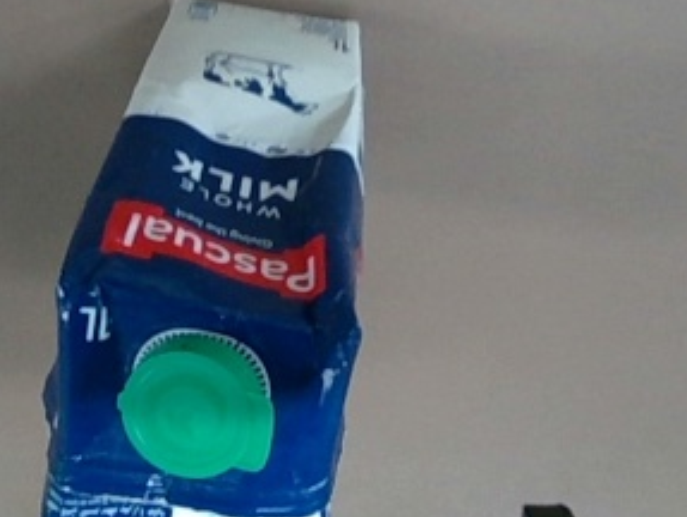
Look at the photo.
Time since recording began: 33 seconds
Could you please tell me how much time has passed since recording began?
33 seconds have passed since recording began.
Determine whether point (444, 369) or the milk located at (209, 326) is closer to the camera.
The milk located at (209, 326).
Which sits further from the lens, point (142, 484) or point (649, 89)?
Point (649, 89).
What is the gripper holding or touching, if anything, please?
Nothing visible
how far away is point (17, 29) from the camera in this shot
359 mm.
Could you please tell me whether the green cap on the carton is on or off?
On the carton
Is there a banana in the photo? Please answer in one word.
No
